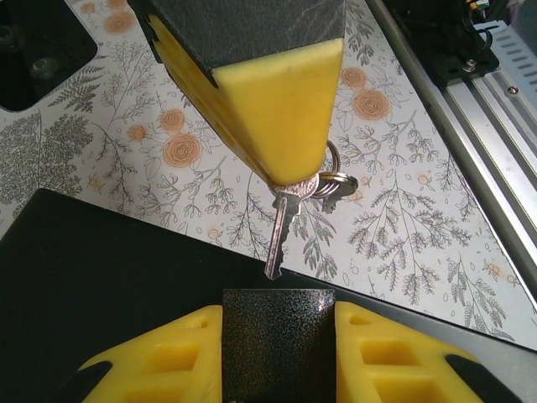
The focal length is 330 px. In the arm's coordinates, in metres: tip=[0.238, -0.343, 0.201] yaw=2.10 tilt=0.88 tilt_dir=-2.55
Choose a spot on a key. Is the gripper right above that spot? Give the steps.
Key: pixel (281, 226)
Going straight down, the gripper lands at: (277, 321)
Gap right in the picture ~ 0.002 m
Gap up in the picture ~ 0.027 m
Picture right, in the arm's axes = (cos(yaw), sin(yaw)) = (cos(2.10), sin(2.10)) = (-0.505, 0.863)
Picture up, in the arm's axes = (-sin(yaw), cos(yaw)) = (-0.863, -0.505)
Move = gap right * picture right + gap up * picture up = 0.002 * (-0.505, 0.863) + 0.027 * (-0.863, -0.505) = (-0.024, -0.012) m
Target = tip + move = (0.238, -0.343) + (-0.024, -0.012) = (0.214, -0.355) m
Distance to move = sqrt((-0.024)**2 + (-0.012)**2) = 0.027 m
Lined up (within 0.02 m)? 0.027 >= 0.02, so no
